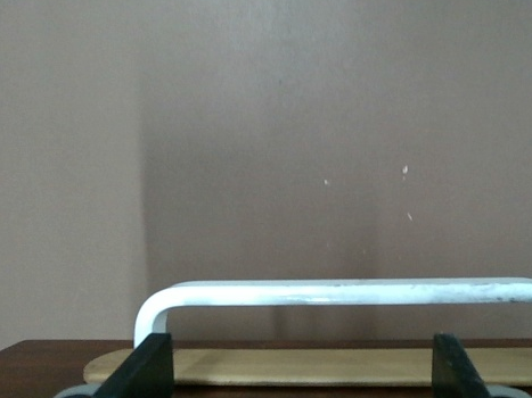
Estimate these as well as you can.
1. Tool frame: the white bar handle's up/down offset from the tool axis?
up 2.1 cm
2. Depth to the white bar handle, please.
roughly 18.1 cm
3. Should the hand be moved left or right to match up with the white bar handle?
right
